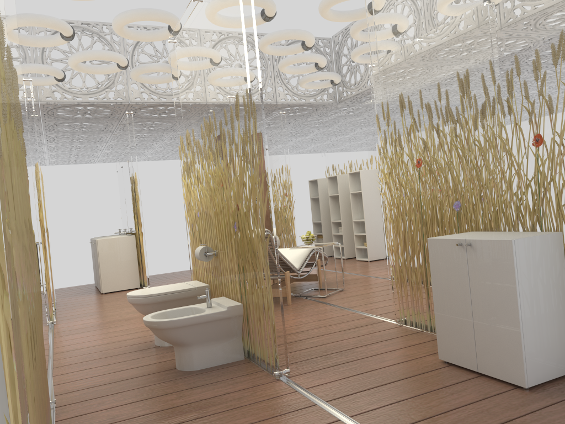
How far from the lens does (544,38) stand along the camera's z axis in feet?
8.13

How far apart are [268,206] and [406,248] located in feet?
4.17

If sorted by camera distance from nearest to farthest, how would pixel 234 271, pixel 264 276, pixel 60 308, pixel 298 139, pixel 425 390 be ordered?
1. pixel 425 390
2. pixel 264 276
3. pixel 234 271
4. pixel 60 308
5. pixel 298 139

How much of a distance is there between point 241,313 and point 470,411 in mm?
1530

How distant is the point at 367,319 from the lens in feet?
13.3

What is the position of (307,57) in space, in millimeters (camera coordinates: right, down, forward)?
(349, -2153, 6807)

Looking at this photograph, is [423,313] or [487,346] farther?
[423,313]

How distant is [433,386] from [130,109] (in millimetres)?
6691

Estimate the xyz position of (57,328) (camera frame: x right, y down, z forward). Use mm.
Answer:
(-2265, 1173, 4917)

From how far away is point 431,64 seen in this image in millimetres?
3205

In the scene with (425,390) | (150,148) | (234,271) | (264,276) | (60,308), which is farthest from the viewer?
(150,148)

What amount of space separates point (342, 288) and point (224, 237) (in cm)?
255

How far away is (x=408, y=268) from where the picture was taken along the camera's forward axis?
11.8 feet

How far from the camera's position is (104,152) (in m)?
12.0

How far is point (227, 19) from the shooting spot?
3.01m

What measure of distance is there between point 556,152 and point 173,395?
2.41 m

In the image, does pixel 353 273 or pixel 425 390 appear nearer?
pixel 425 390

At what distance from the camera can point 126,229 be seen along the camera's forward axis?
811cm

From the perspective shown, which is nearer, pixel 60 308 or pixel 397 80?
pixel 397 80

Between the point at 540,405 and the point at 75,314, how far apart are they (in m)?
4.93

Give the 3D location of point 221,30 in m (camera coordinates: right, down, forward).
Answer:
(-0.39, -1.16, 3.13)

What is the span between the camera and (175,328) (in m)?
3.05

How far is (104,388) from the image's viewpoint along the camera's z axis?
9.71 feet
